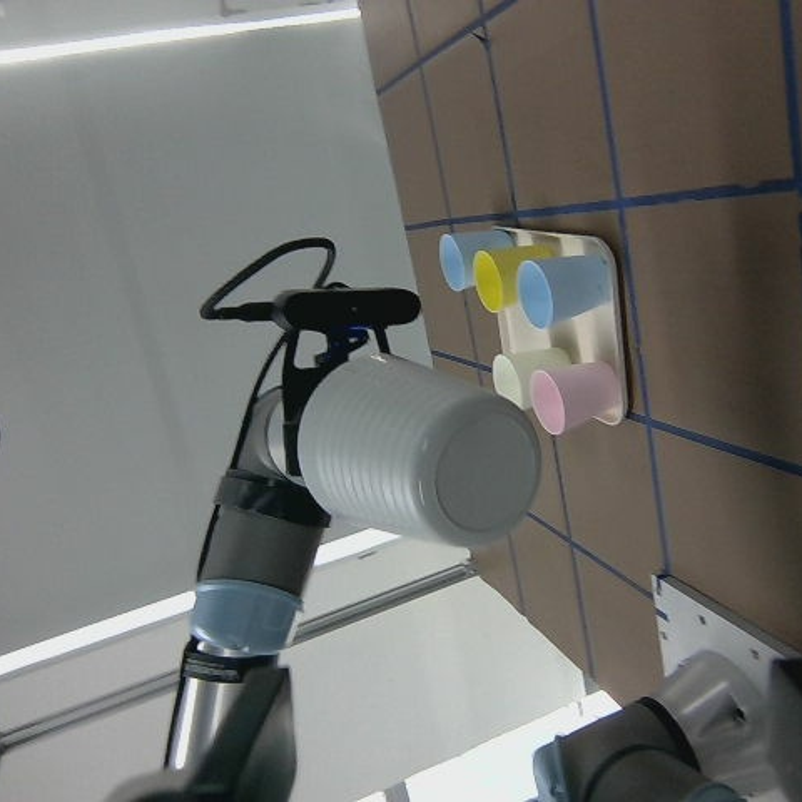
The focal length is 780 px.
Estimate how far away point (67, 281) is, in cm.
167.7
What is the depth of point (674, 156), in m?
0.695
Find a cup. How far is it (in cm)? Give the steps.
Position in the image: (558, 288)
Endpoints: (518, 296), (608, 287)
Size in pixels = √((608 - 518)² + (296 - 287)²) = 90 px
True size ≈ 10.1 cm
Distance from the camera = focal length · true size / size in pixels = 780 · 10.1 / 90 = 87.5 cm
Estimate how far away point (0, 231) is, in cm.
161.4
